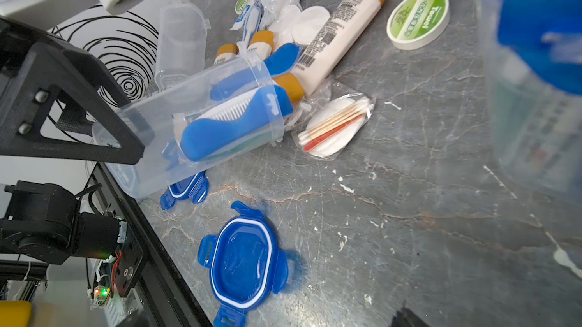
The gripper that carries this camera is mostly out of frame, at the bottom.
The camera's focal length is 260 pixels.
To line the gripper up with the loose bottle at (x=344, y=30), it needs to move 6.5 cm right.
Aligning the TCP with the toiletry kit at (x=229, y=127) requires a shift to the left.
In the gripper's forward direction, the gap from the tips to the loose bottle at (x=344, y=30) measures 20.6 cm.
Looking down the gripper's axis, the fingertips are behind the toiletry kit at (x=229, y=127) by 13.7 cm.
